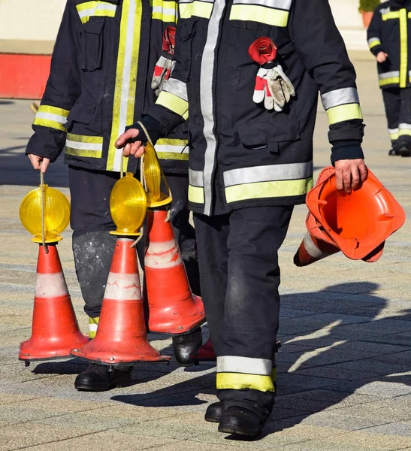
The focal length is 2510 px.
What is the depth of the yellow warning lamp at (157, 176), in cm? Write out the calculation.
Endpoints: (148, 142), (157, 208)
True size ≈ 28.4 cm
Apparent size = √((157 - 148)² + (208 - 142)²) = 67 px
Distance = focal length · true size / apparent size = 2510 · 28.4 / 67 = 1063.9 cm
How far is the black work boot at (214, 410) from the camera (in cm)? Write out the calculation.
Endpoints: (215, 401), (215, 422)
True size ≈ 7.9 cm
Apparent size = 422 - 401 = 21 px
Distance = focal length · true size / apparent size = 2510 · 7.9 / 21 = 944.2 cm
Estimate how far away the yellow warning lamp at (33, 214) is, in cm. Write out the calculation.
Endpoints: (46, 185), (47, 243)
True size ≈ 26.8 cm
Apparent size = √((47 - 46)² + (243 - 185)²) = 58 px
Distance = focal length · true size / apparent size = 2510 · 26.8 / 58 = 1159.8 cm
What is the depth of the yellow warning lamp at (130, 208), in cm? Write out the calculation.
Endpoints: (128, 173), (128, 236)
True size ≈ 26.1 cm
Apparent size = 236 - 173 = 63 px
Distance = focal length · true size / apparent size = 2510 · 26.1 / 63 = 1039.9 cm
